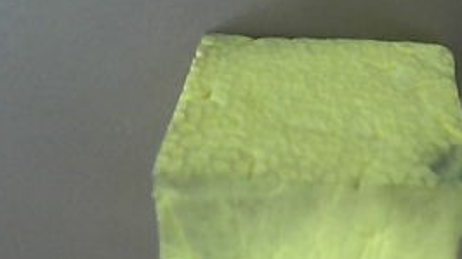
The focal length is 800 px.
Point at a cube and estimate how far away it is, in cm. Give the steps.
Location: (313, 172)
Edges: (157, 216), (458, 241)
Size in the image = sqrt((458 - 157)^2 + (241 - 216)^2) = 302 px
Actual size ≈ 5.4 cm
Depth = focal length * actual size / size in the image = 800 * 5.4 / 302 = 14.3 cm
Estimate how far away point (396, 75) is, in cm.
17.7
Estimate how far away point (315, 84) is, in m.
0.172
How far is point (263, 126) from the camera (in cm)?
15.7
